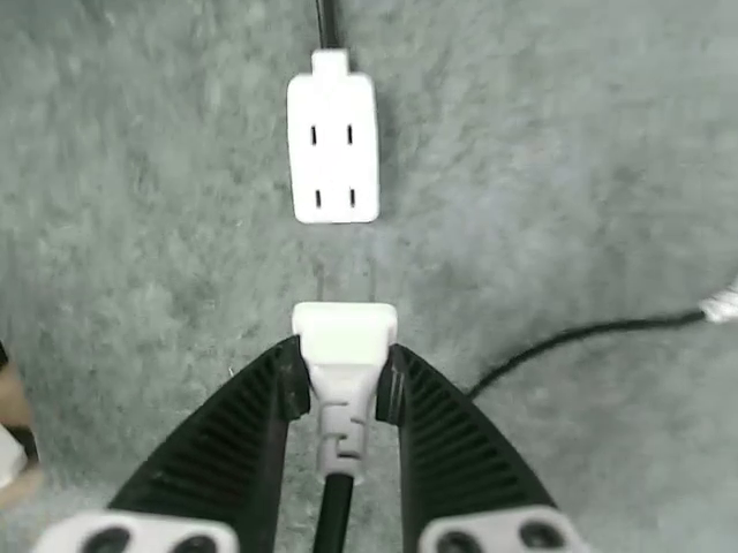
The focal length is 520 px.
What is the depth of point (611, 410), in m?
0.244
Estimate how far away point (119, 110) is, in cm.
18.4
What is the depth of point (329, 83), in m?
0.166
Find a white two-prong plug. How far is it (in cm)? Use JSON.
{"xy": [344, 339], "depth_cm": 12.3}
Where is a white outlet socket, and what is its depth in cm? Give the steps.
Position in the image: (332, 151)
Edge pixels: (330, 49), (336, 222)
Span in pixels = √((336 - 330)² + (222 - 49)²) = 173 px
True span ≈ 5.5 cm
Depth = focal length · true span / span in pixels = 520 · 5.5 / 173 = 16.5 cm
